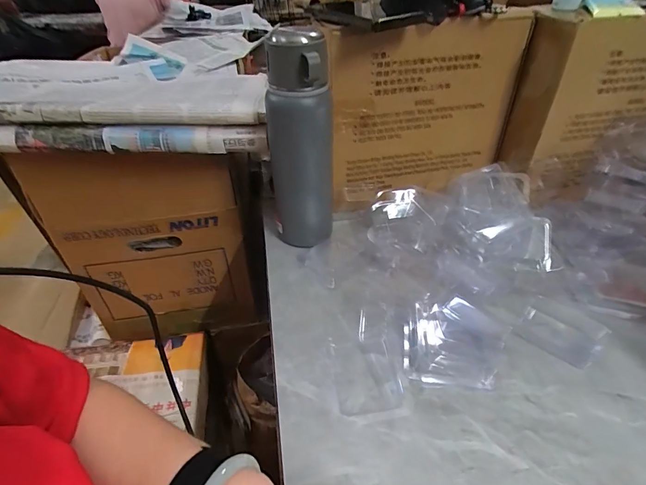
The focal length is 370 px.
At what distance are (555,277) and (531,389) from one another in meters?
0.166

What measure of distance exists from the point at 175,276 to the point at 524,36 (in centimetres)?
70.0

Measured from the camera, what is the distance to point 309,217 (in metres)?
0.532

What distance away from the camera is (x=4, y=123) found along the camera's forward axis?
470mm

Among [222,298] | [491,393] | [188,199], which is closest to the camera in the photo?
[491,393]

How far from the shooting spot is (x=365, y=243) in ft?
1.734

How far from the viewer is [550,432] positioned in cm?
33.5

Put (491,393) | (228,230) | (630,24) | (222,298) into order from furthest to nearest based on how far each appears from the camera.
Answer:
(222,298)
(228,230)
(630,24)
(491,393)

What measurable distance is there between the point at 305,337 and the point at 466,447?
7.49 inches

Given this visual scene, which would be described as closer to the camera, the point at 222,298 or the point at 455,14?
the point at 455,14

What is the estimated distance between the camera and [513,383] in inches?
14.63

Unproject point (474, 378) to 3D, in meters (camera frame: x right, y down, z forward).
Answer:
(0.154, 0.138, 0.376)

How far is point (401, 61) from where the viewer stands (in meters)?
0.484

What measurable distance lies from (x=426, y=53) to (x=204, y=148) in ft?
1.055

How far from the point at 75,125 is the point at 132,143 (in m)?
0.071

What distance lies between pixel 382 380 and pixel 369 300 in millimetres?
104

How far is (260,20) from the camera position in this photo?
1.293 m

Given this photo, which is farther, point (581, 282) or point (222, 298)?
point (222, 298)

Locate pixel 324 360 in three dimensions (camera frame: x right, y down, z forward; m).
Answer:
(0.001, 0.125, 0.394)

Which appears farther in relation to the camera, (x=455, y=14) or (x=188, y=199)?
(x=188, y=199)

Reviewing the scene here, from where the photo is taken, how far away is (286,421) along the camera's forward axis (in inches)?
13.65

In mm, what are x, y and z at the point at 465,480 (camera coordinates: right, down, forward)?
(118, 196, 305)

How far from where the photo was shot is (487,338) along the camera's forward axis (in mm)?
413
